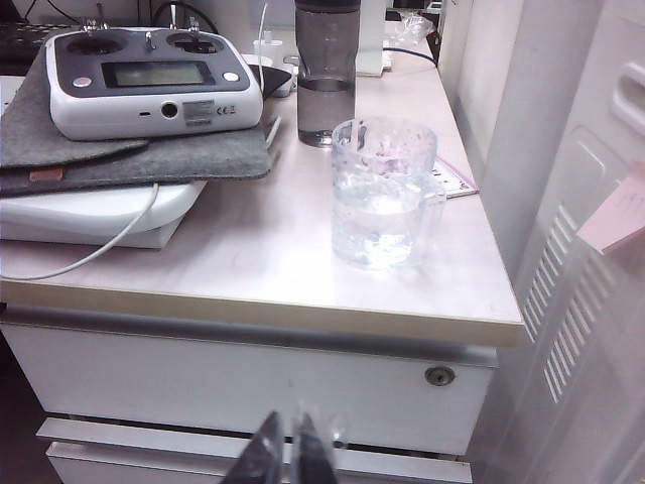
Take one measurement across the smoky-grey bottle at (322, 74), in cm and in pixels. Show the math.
Real span ≈ 6.6 cm
Endpoints: (298, 74), (355, 74)
Apparent span = 355 - 298 = 57 px
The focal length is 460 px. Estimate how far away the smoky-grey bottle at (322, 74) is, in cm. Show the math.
Distance = focal length * real span / apparent span = 460 * 6.6 / 57 = 53.3 cm
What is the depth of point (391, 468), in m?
0.44
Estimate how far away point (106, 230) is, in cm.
32.1
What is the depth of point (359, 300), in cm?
33.6
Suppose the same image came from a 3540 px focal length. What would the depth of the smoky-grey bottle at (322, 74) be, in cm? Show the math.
Distance = focal length * real span / apparent span = 3540 * 6.6 / 57 = 409.9 cm
